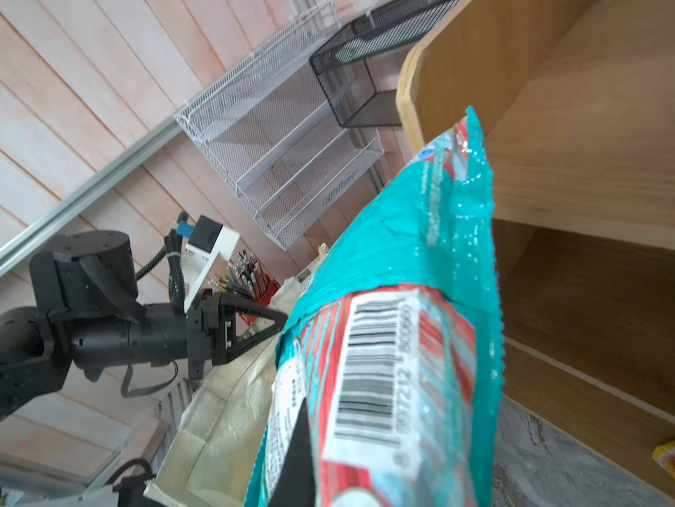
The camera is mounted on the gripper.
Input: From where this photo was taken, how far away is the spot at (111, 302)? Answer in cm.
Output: 23.8
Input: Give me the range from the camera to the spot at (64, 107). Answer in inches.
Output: 17.1
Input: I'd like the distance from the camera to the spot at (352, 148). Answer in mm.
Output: 677
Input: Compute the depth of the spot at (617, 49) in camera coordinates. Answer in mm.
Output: 203
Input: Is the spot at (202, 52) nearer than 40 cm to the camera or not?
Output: No
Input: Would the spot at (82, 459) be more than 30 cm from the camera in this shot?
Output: Yes
